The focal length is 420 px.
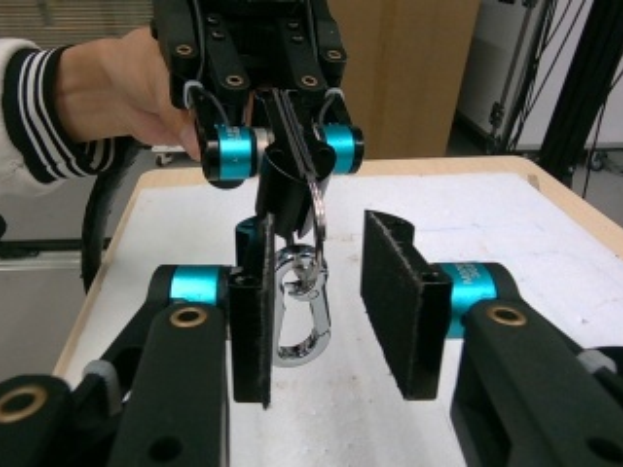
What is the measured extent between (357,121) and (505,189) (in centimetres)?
147.4

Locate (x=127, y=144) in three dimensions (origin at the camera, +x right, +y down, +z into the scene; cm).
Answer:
(-12.2, -5.9, 27.0)

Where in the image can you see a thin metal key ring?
(316,209)

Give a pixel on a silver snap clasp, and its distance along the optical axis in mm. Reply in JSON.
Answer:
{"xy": [298, 316], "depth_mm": 354}

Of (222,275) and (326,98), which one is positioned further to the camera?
(326,98)

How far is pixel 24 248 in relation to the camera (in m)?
1.568

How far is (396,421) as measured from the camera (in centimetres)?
28.0

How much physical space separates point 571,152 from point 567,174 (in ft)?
0.241

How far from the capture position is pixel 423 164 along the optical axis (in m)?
0.651

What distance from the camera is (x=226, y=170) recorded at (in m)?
0.119

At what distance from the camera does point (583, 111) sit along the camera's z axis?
1.236 meters

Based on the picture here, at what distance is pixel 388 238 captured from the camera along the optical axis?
0.093 m

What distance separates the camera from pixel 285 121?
0.394 ft

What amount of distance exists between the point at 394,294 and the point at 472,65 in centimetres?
249.4

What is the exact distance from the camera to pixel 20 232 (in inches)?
65.84

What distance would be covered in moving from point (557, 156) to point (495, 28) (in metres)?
1.049

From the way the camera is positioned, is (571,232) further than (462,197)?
No

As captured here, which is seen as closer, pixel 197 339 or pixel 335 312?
pixel 197 339

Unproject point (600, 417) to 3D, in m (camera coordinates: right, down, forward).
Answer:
(0.033, 0.021, 0.051)
